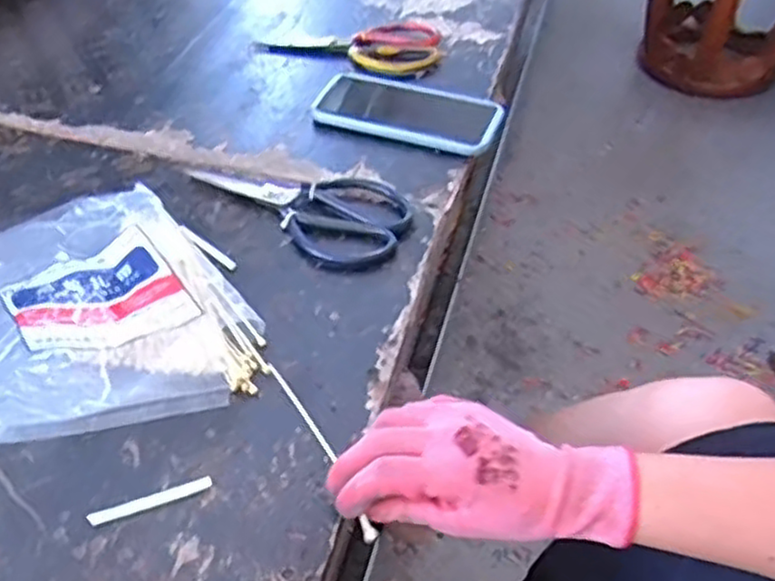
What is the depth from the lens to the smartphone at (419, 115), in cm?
68.9
